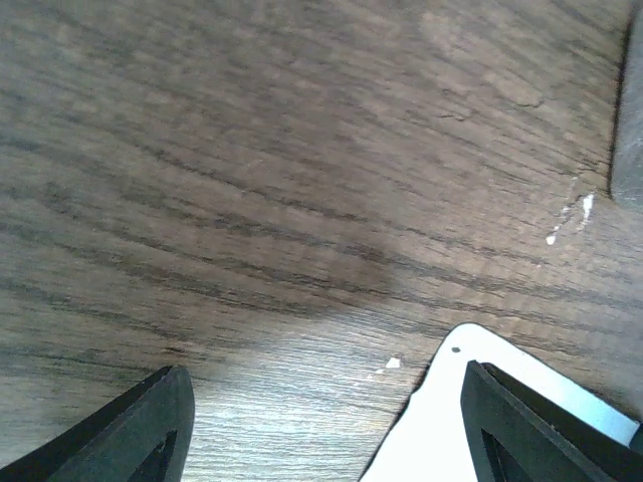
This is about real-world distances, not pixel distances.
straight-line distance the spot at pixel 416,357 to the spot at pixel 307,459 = 0.045 meters
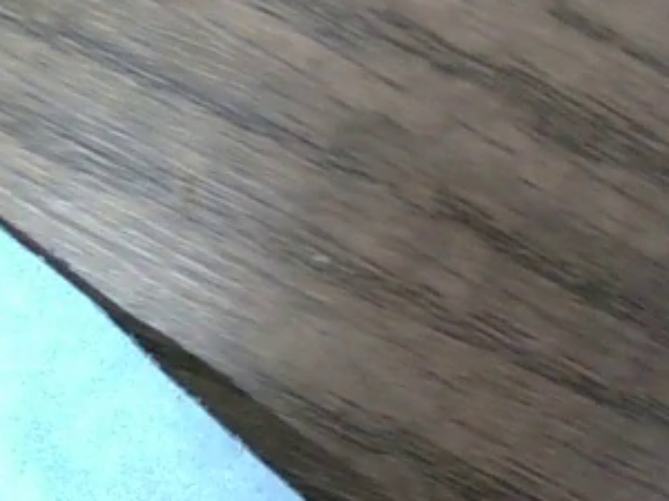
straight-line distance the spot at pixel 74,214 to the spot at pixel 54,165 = 0.005 meters
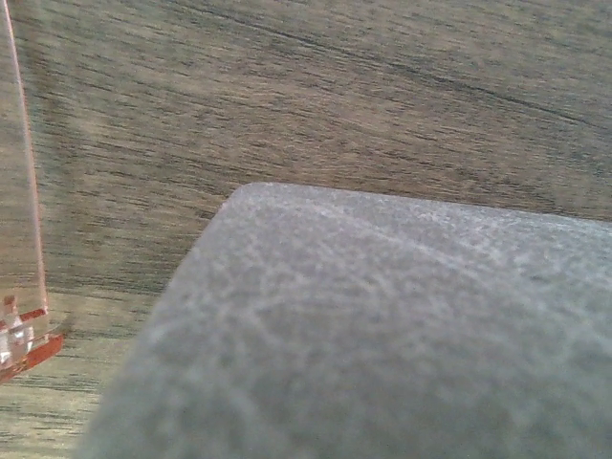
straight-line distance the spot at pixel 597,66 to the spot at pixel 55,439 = 0.166 meters
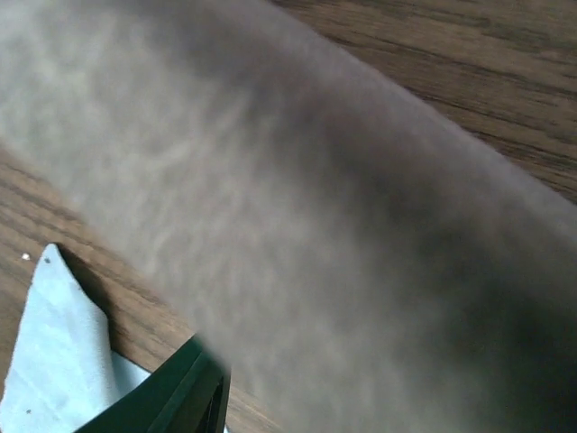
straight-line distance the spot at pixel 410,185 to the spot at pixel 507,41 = 0.039 meters
